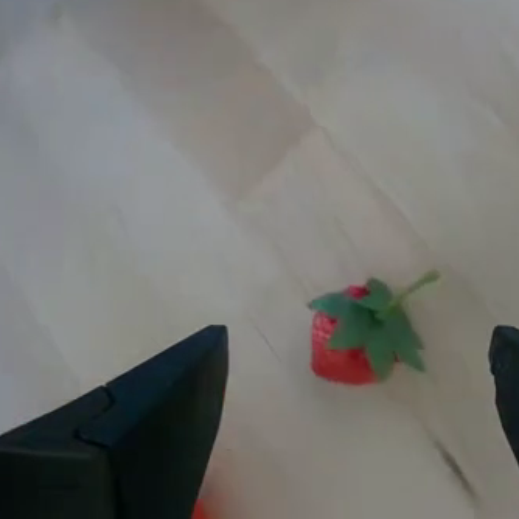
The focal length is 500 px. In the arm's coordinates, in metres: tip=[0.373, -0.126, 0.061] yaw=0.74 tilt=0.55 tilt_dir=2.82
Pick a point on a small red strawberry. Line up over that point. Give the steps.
Small red strawberry: pixel (365, 339)
Where the gripper would land: (397, 340)
Error right in the image ~ -0.009 m
Error up in the image ~ 0.000 m
Image right, in the arm's axes = (cos(yaw), sin(yaw)) = (cos(0.74), sin(0.74)) = (0.738, 0.674)
Image up, in the arm's axes = (-sin(yaw), cos(yaw)) = (-0.674, 0.738)
Move = error right * image right + error up * image up = -0.009 * (0.738, 0.674) + 0.000 * (-0.674, 0.738) = (-0.007, -0.006) m
New position = tip + move = (0.373, -0.126) + (-0.007, -0.006) = (0.366, -0.132) m
Length of the move = sqrt((-0.007)**2 + (-0.006)**2) = 0.009 m
Lined up before the move (within 0.02 m)? 0.009 < 0.02, so yes
